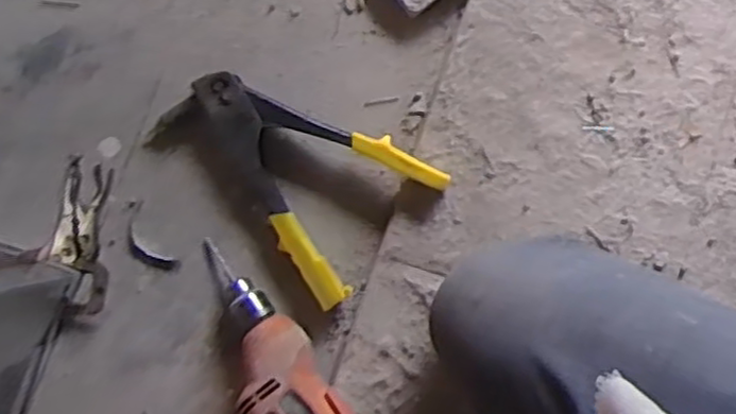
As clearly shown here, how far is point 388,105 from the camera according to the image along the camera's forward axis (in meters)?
0.724

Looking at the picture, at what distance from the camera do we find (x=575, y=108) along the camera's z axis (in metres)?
0.710

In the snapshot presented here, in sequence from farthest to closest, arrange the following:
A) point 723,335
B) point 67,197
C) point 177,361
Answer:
point 177,361
point 67,197
point 723,335

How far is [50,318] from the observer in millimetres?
673

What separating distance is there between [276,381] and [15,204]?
0.274 m

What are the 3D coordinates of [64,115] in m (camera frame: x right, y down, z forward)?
(-0.259, -0.082, 0.695)

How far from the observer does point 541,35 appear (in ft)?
2.334

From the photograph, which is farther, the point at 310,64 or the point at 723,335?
the point at 310,64

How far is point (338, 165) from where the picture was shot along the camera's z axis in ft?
2.348

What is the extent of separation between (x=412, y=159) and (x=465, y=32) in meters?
0.140

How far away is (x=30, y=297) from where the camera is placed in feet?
2.047

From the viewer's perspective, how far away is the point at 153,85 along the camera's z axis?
0.712 meters

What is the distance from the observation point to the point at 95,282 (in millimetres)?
691

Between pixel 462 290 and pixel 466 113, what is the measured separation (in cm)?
19.2

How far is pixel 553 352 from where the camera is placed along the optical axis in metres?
0.518

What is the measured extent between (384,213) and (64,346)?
29.3 centimetres

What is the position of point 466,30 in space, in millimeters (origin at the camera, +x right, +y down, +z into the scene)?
(97, -174, 716)

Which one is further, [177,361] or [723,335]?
[177,361]

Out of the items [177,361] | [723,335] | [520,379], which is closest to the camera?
[723,335]

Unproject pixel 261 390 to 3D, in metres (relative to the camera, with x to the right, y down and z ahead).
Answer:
(-0.084, 0.151, 0.661)

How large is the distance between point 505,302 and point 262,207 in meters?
0.250

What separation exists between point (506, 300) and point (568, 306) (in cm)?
5.6
